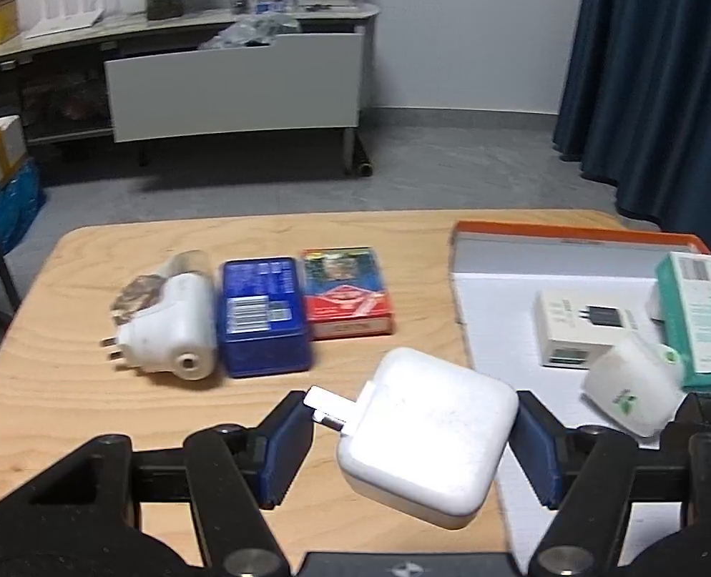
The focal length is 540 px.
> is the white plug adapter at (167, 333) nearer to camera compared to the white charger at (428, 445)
no
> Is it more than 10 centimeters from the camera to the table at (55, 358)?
yes
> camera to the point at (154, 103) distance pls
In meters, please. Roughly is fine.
Close to 1.10 meters.
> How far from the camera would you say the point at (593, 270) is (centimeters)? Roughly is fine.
Maybe 42 centimeters.
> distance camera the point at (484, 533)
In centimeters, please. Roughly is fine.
The camera is 25 centimeters from the point at (484, 533).
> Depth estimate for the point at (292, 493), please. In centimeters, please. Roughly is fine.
Roughly 27 centimeters from the viewpoint.
